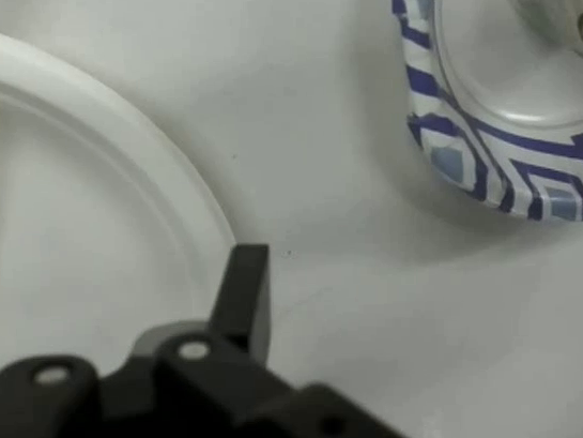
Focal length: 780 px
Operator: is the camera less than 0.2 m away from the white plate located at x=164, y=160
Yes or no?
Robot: no
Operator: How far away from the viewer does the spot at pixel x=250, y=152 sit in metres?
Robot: approx. 0.270 m
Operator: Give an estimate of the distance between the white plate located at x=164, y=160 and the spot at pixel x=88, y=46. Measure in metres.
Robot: approx. 0.042 m
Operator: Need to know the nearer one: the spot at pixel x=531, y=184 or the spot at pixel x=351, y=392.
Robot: the spot at pixel x=531, y=184
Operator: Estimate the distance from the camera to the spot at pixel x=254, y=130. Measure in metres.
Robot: approx. 0.267 m
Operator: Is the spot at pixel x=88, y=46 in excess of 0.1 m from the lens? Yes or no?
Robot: yes
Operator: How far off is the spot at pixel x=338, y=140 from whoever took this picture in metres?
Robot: approx. 0.275 m
